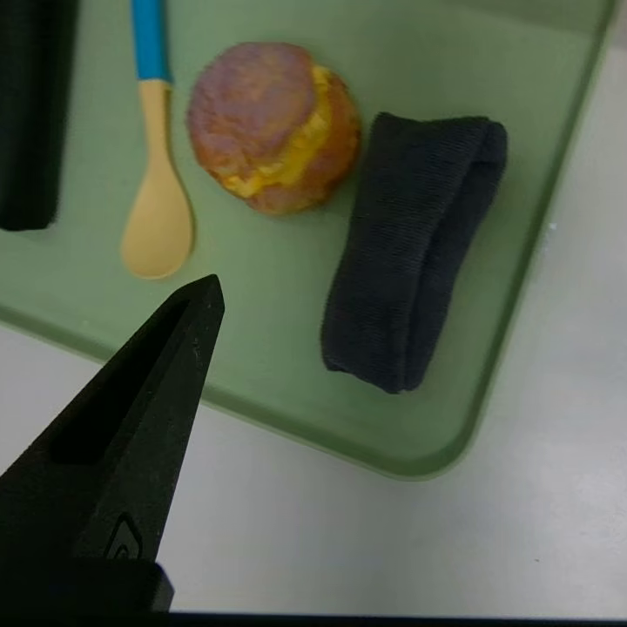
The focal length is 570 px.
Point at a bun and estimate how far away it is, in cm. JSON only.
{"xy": [273, 118], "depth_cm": 23.6}
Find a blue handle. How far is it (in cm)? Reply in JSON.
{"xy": [149, 40], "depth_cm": 28.9}
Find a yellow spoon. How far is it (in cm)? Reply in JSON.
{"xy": [157, 245], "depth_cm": 30.3}
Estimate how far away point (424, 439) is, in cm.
28.2
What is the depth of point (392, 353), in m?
0.236
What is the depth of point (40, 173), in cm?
30.1
